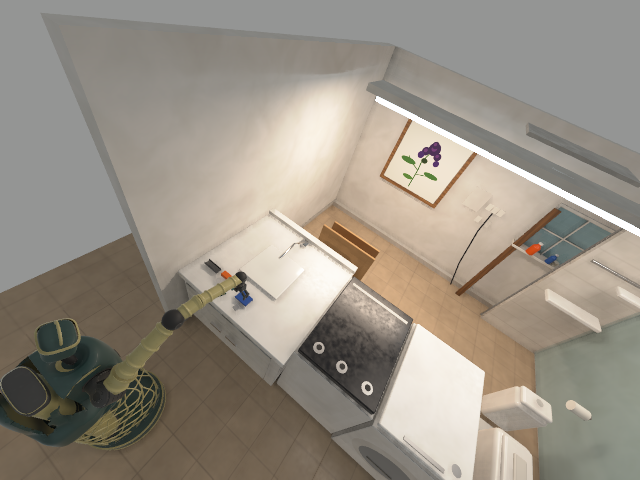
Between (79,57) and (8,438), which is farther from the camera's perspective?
(8,438)

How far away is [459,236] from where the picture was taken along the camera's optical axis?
394.7 cm

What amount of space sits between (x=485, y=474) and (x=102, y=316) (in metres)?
4.050

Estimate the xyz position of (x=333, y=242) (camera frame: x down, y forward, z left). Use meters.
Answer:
(0.028, 2.799, -0.154)

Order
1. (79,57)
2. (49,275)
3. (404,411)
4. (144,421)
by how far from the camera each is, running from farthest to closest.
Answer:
(49,275) > (144,421) > (404,411) > (79,57)

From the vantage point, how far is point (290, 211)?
3474 mm

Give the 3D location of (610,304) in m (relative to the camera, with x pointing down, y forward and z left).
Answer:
(0.765, 2.916, -3.447)

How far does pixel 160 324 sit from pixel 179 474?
1593mm

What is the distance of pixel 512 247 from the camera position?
3443 mm

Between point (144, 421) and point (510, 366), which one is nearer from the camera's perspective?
point (144, 421)

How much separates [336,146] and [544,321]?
12.524 ft

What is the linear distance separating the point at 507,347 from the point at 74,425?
486.7cm

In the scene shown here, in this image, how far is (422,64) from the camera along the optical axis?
3.099 metres

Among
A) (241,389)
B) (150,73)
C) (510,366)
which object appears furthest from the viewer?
(510,366)

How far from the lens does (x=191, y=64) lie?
129.2 cm

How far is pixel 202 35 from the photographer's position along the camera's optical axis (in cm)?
125.5

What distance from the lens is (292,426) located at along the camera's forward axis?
7.903ft

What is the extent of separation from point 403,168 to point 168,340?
383.0cm

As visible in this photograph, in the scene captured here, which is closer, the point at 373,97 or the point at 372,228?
the point at 373,97

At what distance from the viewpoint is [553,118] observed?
270.7 centimetres

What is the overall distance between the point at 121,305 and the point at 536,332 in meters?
5.467

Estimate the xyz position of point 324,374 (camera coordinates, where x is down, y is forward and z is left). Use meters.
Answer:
(1.011, 1.847, -0.034)

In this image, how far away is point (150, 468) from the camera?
198.6 centimetres
